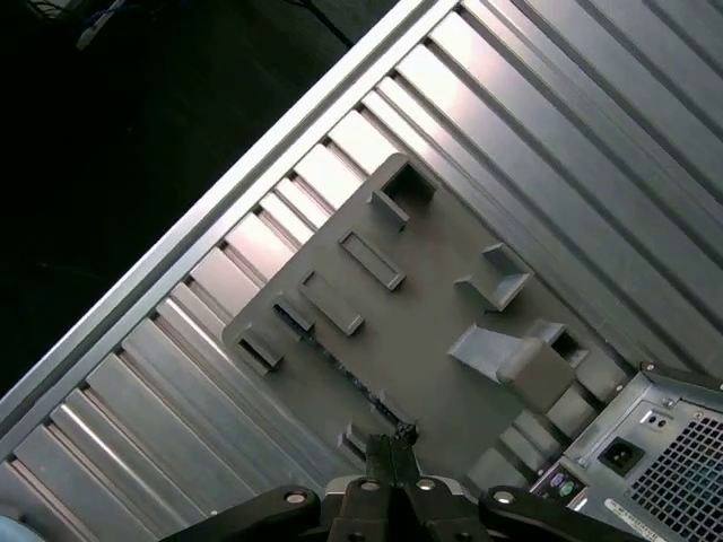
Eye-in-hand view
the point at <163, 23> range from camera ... 119 centimetres
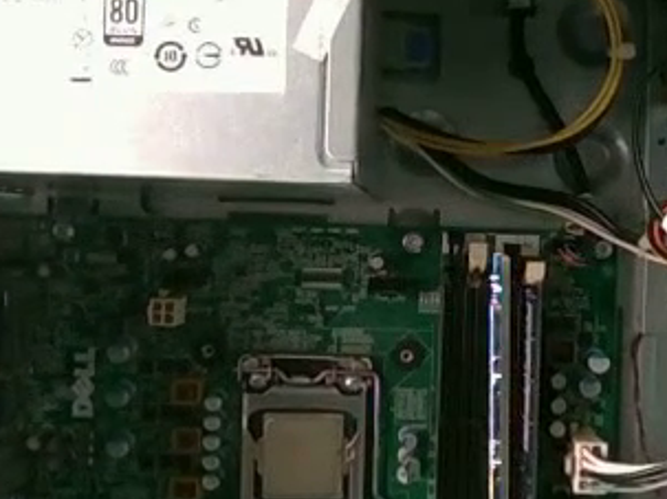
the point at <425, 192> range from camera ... 34 centimetres
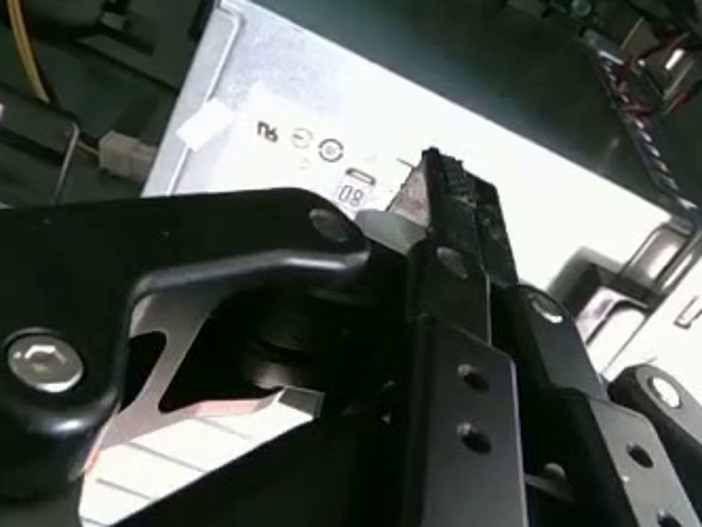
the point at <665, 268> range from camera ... 23 centimetres
